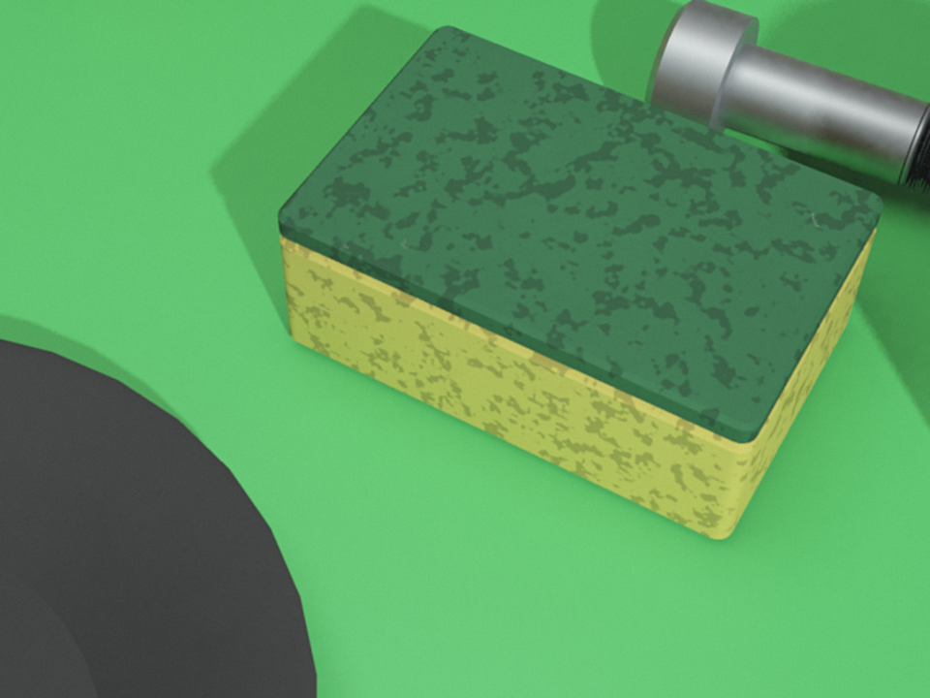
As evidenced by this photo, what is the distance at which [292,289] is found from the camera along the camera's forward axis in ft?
1.11

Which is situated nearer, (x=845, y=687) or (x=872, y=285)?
(x=845, y=687)

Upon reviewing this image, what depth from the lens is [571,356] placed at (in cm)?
30.7

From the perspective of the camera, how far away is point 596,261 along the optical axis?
319 millimetres

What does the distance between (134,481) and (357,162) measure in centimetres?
7.6

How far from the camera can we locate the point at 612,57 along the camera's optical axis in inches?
16.19

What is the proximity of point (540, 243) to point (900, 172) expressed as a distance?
95 millimetres

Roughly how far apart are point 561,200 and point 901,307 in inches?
3.38

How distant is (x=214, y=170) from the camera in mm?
386

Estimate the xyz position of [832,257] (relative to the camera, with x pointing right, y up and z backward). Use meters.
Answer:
(0.070, 0.017, -0.321)

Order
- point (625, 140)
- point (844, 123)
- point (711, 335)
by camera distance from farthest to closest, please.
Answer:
point (844, 123)
point (625, 140)
point (711, 335)

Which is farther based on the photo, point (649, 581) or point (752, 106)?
point (752, 106)

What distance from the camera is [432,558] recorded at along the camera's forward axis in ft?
1.06

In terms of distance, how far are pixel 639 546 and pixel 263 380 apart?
85 mm

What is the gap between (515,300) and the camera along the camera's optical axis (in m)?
0.31

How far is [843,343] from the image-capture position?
35.8cm

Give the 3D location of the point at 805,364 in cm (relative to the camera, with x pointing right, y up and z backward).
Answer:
(6.5, -0.3, -32.1)

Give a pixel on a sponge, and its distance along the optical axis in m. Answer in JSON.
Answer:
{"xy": [577, 273], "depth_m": 0.317}
